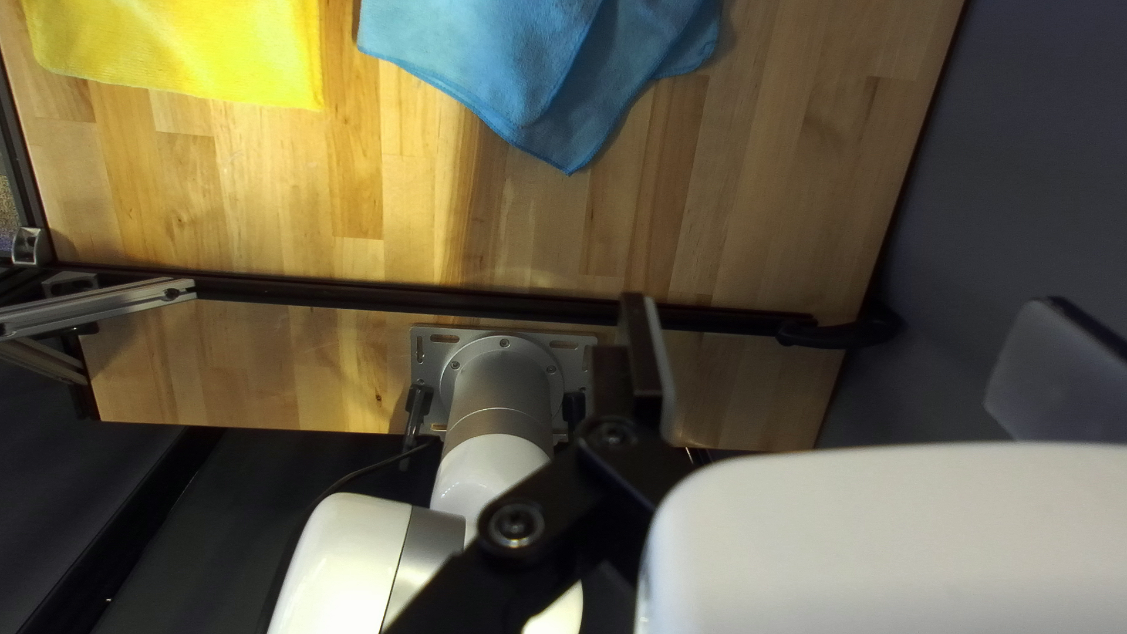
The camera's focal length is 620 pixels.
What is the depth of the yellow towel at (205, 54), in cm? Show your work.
Physical size ≈ 21.2 cm
Opposite edges: (34, 54), (319, 54)
Apparent size = 319 - 34 = 285 px
Depth = focal length · physical size / apparent size = 620 · 21.2 / 285 = 46.1 cm
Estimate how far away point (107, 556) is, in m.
0.774
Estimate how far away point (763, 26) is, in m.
0.520
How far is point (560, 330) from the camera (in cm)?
61.4
